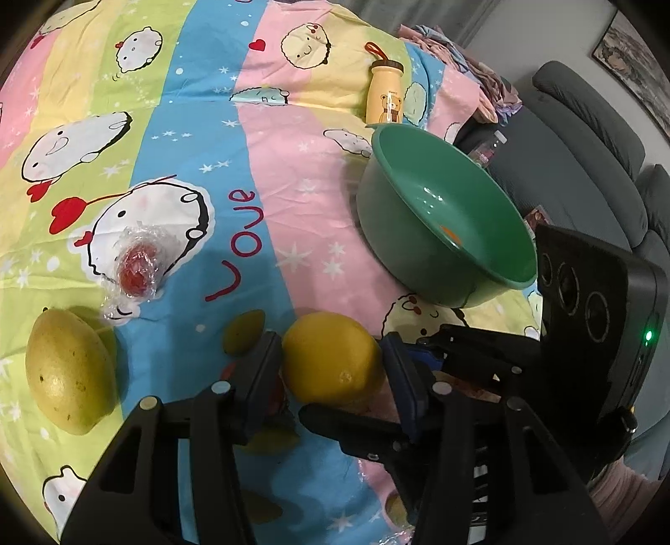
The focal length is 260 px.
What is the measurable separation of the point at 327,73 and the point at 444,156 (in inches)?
10.38

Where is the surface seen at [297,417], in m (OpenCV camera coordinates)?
(-0.022, 0.080, 0.126)

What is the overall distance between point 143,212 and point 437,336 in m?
0.23

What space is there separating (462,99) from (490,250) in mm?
484

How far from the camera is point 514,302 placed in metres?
0.29

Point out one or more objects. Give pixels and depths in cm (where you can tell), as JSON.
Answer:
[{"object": "grey sofa", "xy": [586, 146]}, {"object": "yellow citrus fruit", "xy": [331, 356], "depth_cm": 10.9}, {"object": "bowl", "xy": [439, 184], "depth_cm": 30.3}, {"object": "large yellow-green fruit", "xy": [67, 373]}, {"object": "yellow bear bottle", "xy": [385, 96], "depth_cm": 37.0}, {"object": "small greenish fruit", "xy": [243, 331], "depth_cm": 13.2}]

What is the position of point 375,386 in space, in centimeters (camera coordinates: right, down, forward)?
(1.8, 5.2, 11.1)

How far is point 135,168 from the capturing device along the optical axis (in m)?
0.17

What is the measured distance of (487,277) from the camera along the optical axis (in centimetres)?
15.6

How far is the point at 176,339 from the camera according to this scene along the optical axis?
12.2 cm

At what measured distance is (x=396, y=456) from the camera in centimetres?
7.6

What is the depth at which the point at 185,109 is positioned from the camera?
0.25m

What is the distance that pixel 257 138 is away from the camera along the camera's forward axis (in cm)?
25.1

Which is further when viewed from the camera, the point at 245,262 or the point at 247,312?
the point at 245,262

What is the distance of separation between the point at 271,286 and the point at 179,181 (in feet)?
0.42

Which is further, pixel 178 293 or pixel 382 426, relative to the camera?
pixel 178 293

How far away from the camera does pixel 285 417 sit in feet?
0.40

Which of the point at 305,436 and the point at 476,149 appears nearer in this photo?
the point at 305,436
